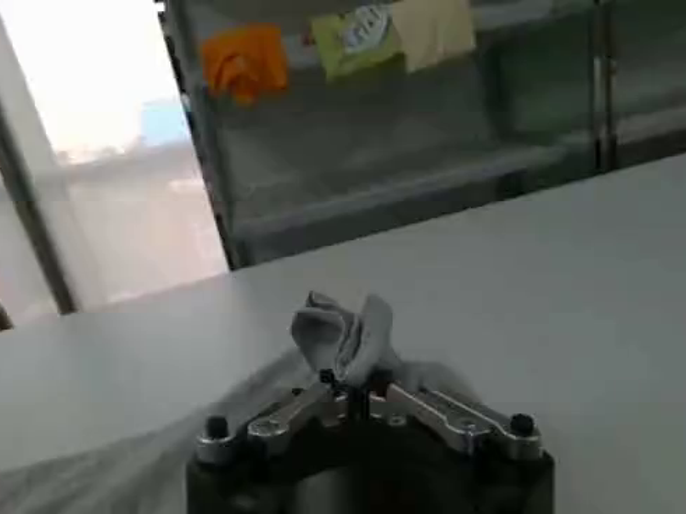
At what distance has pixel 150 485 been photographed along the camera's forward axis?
0.257m

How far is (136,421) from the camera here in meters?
0.321

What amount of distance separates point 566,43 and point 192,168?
1.261 meters

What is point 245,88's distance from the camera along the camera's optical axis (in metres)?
1.030

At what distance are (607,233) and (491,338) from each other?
0.752 feet

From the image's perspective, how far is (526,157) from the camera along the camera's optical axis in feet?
4.056

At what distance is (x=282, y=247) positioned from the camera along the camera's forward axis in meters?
1.510

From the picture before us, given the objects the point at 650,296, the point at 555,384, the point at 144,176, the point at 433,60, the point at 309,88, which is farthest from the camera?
the point at 144,176

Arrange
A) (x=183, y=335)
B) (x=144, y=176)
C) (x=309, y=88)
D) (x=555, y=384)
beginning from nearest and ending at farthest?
(x=555, y=384), (x=183, y=335), (x=309, y=88), (x=144, y=176)

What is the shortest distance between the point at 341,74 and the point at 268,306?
759mm

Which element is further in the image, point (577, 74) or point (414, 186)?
point (577, 74)

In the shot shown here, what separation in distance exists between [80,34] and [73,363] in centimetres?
143.2

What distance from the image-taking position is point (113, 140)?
155.1 cm

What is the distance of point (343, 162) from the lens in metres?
1.507

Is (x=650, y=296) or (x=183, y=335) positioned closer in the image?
(x=650, y=296)

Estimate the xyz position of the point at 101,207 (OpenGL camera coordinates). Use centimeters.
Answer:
(-86.3, 17.7, -161.0)

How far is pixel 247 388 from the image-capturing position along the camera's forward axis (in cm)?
29.4

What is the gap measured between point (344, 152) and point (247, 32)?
1.810 ft

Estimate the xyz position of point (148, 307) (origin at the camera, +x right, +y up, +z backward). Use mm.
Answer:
(-227, -60, -528)

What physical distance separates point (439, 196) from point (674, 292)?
4.016 ft

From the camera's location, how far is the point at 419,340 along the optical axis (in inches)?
13.92

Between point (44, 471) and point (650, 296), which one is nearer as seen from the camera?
point (44, 471)

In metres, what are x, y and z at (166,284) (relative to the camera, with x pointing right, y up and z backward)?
(-0.669, -0.104, -1.721)
